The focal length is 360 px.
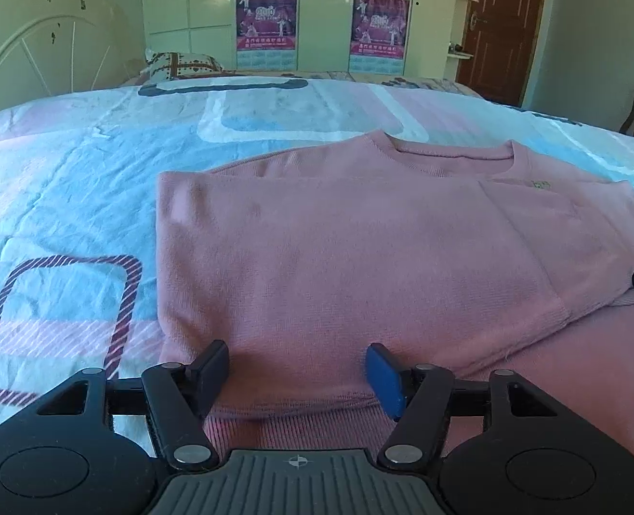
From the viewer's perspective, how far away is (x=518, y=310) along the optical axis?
0.187 m

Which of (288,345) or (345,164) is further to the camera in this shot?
(345,164)

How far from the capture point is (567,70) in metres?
2.339

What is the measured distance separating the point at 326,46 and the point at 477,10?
153.7 centimetres

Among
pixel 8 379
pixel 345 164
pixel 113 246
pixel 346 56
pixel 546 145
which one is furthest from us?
pixel 346 56

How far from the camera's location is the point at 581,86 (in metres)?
2.231

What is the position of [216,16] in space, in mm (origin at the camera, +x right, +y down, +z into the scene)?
(-612, -1527, 1846)

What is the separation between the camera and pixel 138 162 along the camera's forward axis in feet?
0.942

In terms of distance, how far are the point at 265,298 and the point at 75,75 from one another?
1430 mm

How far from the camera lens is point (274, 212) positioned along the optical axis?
0.237 metres

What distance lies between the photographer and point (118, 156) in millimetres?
294

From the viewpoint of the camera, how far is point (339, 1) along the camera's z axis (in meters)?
1.898

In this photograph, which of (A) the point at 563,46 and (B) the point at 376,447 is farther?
(A) the point at 563,46

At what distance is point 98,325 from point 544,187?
38.7 centimetres

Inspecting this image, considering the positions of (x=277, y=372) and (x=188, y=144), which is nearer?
(x=277, y=372)

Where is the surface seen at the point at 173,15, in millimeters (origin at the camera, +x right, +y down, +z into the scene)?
(-889, -1547, 1782)

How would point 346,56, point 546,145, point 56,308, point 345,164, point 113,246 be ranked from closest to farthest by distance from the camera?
point 56,308, point 113,246, point 345,164, point 546,145, point 346,56

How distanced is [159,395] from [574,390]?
0.638ft

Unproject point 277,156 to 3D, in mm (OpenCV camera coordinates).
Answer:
(-33, -85, 296)

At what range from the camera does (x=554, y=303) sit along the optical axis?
18.7 centimetres

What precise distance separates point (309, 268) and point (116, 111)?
1.205 ft

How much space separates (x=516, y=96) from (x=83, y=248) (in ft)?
12.560

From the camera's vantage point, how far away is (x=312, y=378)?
0.489 ft
